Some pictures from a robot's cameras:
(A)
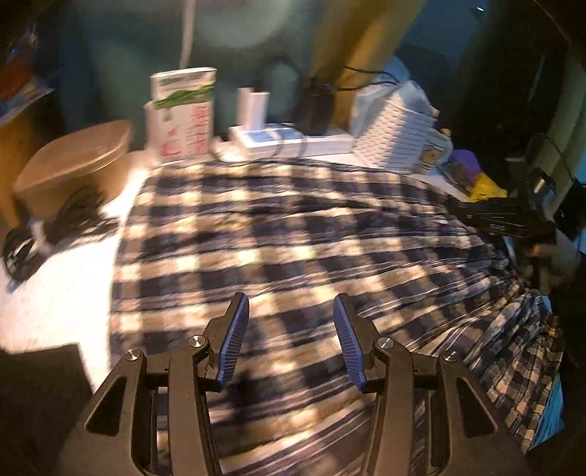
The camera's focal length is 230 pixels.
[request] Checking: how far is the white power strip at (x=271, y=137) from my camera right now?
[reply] About 10.6 inches.
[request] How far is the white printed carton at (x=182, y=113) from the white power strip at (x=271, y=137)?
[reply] About 4.7 inches.
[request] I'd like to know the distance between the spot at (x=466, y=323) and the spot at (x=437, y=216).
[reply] About 5.9 inches.
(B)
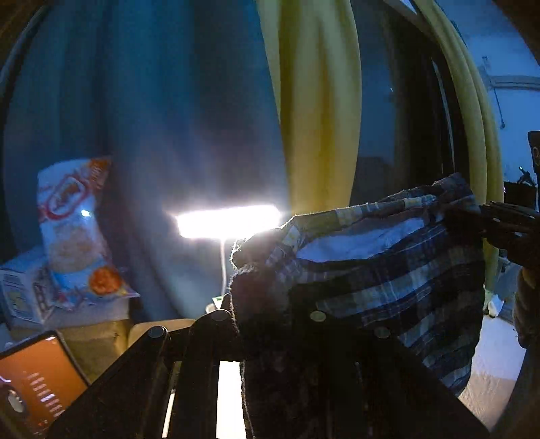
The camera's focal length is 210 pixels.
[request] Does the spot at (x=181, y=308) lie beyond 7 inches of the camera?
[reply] Yes.
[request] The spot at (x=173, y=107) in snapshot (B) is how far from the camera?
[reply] About 11.3 inches.
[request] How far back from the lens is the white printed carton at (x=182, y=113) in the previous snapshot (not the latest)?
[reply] About 7.4 inches.
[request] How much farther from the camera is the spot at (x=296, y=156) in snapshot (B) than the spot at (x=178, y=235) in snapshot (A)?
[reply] 9.2 inches.
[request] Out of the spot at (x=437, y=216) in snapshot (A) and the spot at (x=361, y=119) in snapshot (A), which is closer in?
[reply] The spot at (x=437, y=216) in snapshot (A).
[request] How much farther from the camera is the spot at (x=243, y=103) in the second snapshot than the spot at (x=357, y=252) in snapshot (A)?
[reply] 3.7 inches.
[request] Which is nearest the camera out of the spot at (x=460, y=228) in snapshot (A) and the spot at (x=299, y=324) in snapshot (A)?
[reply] The spot at (x=299, y=324) in snapshot (A).
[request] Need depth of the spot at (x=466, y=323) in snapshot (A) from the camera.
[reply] About 5.7 inches.
